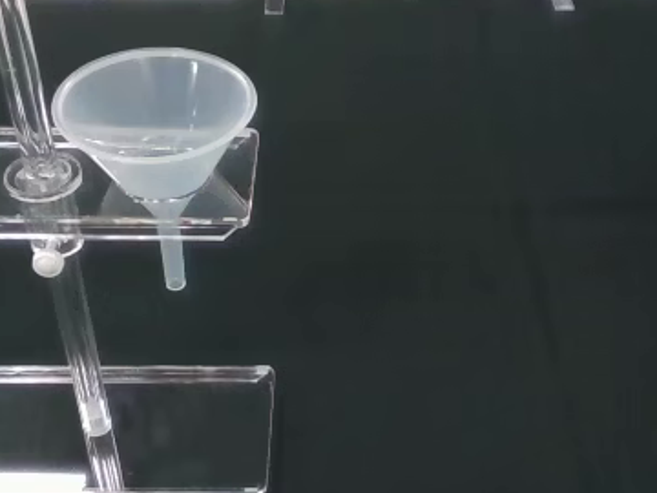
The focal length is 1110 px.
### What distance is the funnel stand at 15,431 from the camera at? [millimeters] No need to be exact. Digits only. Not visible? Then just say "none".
646

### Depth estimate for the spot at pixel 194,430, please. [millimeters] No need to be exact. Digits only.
645

